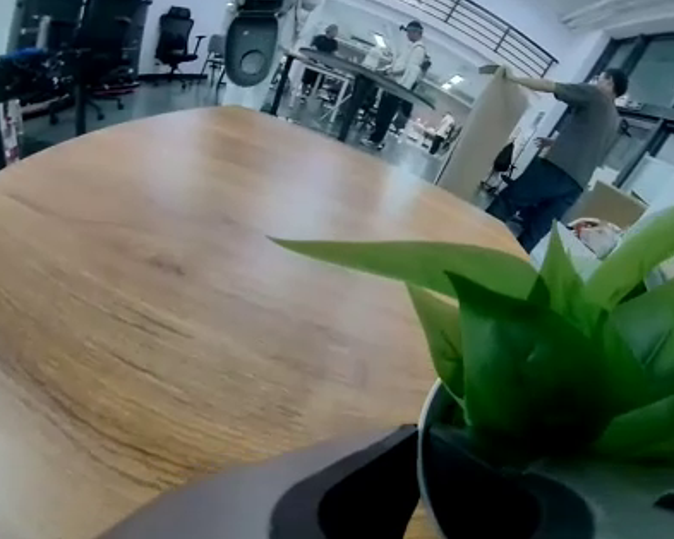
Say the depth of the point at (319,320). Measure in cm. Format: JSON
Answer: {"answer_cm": 22.4}
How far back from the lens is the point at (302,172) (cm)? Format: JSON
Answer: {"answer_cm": 50.2}
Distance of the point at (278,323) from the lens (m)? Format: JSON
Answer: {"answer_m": 0.210}
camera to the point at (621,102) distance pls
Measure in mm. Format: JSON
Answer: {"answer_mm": 2097}
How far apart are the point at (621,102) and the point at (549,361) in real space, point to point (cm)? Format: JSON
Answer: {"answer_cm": 533.3}
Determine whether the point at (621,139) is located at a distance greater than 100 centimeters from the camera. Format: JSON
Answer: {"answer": true}
